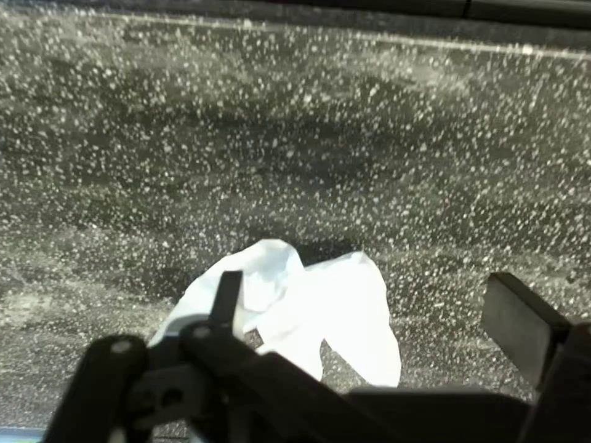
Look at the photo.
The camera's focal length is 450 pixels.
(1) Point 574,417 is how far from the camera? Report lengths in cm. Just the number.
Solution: 8.1
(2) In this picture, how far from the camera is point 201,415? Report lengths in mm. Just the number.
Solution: 114
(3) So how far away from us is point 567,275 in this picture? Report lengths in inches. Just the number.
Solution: 11.8
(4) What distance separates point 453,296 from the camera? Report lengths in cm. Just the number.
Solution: 31.4
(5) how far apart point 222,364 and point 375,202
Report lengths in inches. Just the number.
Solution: 7.0
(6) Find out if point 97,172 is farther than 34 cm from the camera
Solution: Nope
